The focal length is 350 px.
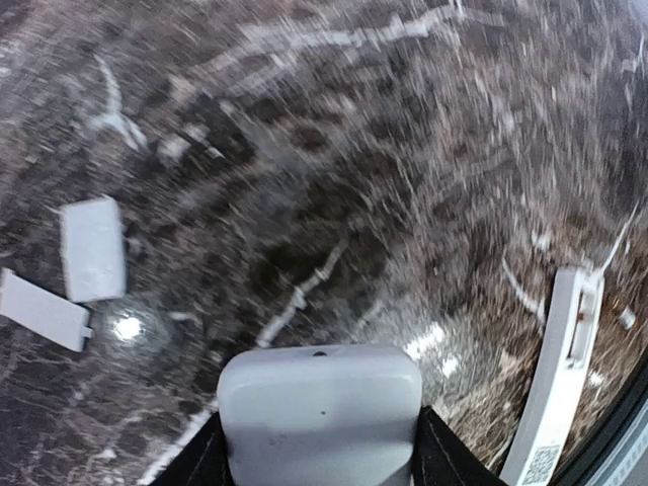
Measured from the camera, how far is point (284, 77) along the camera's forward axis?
0.172 meters

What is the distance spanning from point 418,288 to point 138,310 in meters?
0.142

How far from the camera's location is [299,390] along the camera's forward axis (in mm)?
74

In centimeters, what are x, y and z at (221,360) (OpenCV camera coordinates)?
(-4.5, 5.6, 15.7)

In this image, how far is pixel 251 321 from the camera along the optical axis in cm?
16.1

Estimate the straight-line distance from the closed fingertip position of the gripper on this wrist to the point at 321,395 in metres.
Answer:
0.026

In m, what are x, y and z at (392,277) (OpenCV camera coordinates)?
(0.039, 0.017, 0.173)

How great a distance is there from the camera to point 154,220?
0.157 m

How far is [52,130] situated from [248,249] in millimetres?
136

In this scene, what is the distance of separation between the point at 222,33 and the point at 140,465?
0.244 meters

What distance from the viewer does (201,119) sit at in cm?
16.4

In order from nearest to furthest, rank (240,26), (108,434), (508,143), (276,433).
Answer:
(276,433)
(108,434)
(240,26)
(508,143)

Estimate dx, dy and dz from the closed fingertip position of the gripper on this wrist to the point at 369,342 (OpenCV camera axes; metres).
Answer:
(0.024, -0.005, 0.076)

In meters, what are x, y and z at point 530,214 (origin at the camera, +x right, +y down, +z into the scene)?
(0.135, -0.019, 0.190)

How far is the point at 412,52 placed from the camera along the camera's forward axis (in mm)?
186

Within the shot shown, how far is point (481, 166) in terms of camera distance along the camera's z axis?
0.186 metres

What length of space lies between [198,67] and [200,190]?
71mm

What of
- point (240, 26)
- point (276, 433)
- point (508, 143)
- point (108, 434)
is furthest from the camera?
point (508, 143)

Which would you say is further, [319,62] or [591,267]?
[591,267]

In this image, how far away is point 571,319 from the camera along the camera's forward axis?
16.7 cm

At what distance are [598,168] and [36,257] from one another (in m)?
0.384

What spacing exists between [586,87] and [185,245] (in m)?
0.328

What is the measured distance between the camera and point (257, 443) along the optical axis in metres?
0.075

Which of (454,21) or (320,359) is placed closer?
(320,359)

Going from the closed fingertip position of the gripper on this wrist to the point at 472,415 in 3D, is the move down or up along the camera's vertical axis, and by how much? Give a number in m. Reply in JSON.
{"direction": "down", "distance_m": 0.048}

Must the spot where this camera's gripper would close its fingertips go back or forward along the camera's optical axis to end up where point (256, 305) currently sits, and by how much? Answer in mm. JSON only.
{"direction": "forward", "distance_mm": 69}

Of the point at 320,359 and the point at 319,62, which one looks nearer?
the point at 320,359
